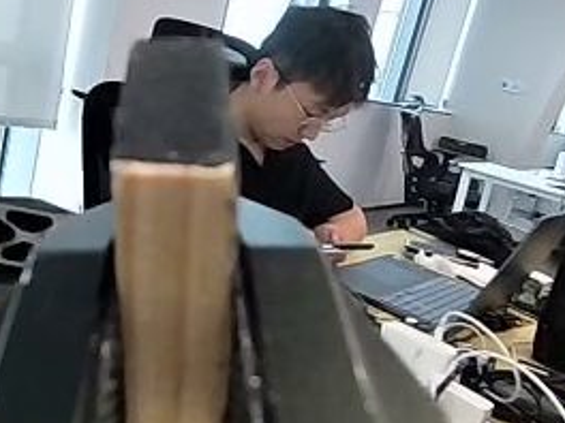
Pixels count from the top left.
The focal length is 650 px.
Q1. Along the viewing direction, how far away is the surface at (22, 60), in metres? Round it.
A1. 1.77 m

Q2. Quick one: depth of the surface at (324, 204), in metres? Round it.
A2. 1.34 m

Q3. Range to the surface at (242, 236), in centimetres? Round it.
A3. 8 cm

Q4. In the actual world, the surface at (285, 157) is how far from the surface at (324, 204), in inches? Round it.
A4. 5 in

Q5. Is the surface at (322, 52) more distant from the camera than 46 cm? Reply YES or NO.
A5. YES

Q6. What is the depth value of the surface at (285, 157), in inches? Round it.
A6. 50 in

